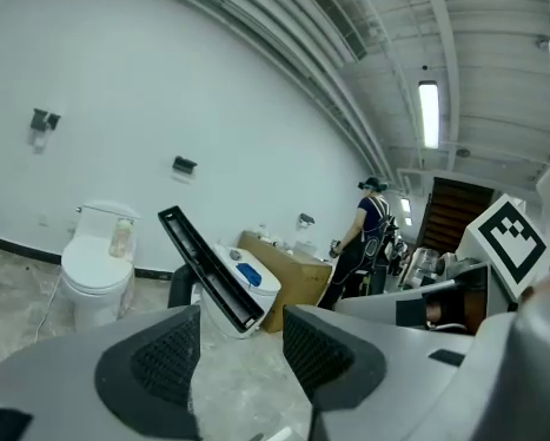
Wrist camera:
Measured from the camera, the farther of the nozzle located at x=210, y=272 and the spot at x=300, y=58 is the spot at x=300, y=58.
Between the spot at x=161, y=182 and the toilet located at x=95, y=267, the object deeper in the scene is the spot at x=161, y=182.
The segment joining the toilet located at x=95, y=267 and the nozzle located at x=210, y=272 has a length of 0.7 m.
